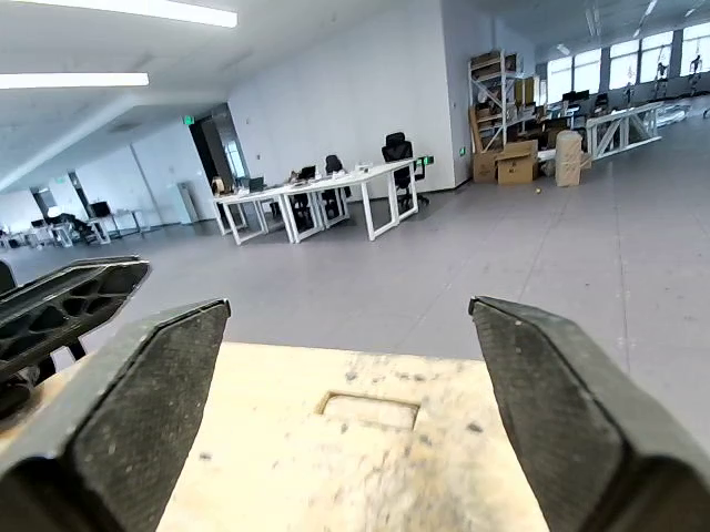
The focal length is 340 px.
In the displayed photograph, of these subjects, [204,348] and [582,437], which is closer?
[582,437]

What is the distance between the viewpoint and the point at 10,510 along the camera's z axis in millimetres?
45

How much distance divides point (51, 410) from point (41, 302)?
11.9 cm

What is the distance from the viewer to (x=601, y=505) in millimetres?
52

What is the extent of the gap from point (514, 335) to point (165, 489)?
0.080 meters

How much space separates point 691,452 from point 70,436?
8.7cm

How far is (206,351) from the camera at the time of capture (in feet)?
0.284

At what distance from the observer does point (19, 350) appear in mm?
134

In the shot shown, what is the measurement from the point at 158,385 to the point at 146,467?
15 mm

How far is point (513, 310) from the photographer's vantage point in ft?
0.259

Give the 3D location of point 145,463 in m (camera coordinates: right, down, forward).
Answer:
(-0.038, 0.032, 0.062)

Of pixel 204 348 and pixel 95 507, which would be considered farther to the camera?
pixel 204 348

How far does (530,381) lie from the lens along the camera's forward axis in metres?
0.069

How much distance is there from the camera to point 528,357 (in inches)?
2.77

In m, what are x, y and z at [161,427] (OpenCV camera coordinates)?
(-0.037, 0.028, 0.067)

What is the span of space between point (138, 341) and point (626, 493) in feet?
0.279

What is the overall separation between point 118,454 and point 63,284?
0.429 ft

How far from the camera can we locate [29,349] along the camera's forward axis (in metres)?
0.135

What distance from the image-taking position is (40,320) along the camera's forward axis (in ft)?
0.455

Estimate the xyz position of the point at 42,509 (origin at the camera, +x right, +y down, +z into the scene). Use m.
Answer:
(-0.045, 0.032, 0.048)
